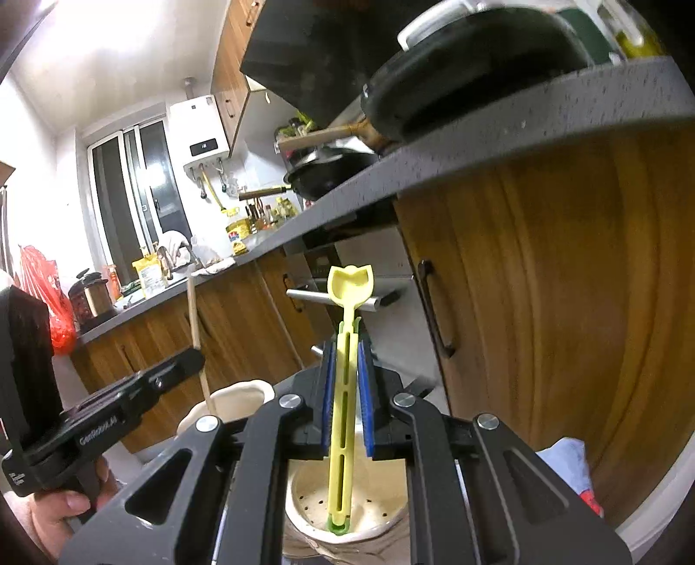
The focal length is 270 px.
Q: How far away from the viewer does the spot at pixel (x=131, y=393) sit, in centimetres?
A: Somewhere near 9.7 centimetres.
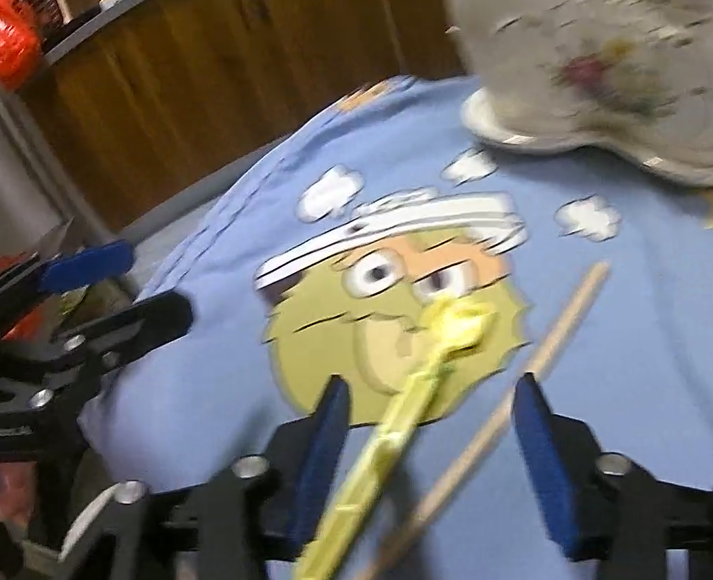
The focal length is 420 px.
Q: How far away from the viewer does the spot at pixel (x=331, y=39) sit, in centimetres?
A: Somewhere near 118.0 centimetres.
